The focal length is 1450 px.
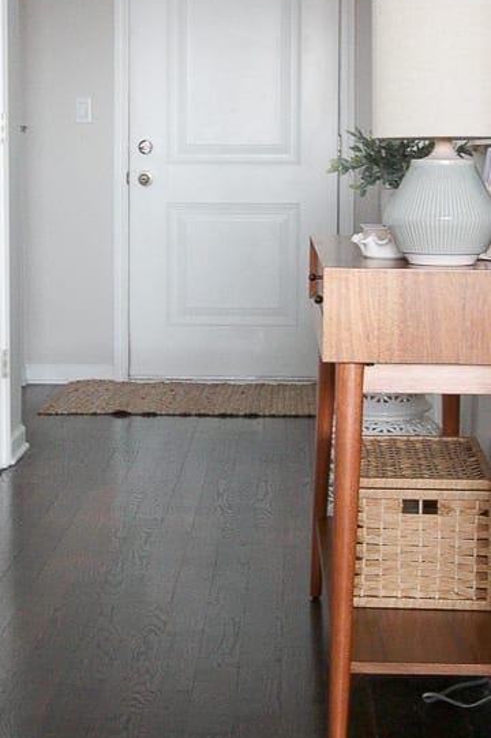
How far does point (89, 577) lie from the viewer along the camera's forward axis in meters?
3.44

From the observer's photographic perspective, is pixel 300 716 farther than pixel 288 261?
No

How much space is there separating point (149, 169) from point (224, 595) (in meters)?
3.34

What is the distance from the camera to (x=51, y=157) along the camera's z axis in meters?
6.36

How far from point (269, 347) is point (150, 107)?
3.84ft

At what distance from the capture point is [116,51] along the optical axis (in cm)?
627

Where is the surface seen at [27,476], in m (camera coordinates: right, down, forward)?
(-0.68, 0.34, 4.56)

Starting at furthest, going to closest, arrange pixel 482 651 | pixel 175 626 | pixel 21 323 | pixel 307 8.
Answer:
pixel 307 8 → pixel 21 323 → pixel 175 626 → pixel 482 651

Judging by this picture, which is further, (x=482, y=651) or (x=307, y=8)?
(x=307, y=8)

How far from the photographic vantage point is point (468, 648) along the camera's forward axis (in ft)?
8.03

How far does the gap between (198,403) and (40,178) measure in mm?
1326

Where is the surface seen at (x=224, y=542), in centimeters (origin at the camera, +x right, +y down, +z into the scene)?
(-6, 45, 378)

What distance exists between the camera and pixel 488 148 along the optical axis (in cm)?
295

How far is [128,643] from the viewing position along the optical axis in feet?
9.78

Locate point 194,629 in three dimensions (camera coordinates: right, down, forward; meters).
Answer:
(-0.11, 0.54, 3.07)

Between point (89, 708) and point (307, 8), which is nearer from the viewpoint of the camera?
point (89, 708)

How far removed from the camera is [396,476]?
107 inches

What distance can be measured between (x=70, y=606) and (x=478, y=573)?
989 mm

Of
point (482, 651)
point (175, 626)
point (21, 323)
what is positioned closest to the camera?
point (482, 651)

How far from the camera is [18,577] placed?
3450 mm

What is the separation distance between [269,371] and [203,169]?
93 centimetres

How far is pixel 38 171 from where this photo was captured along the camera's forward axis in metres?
6.36

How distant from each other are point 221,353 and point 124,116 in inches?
44.2
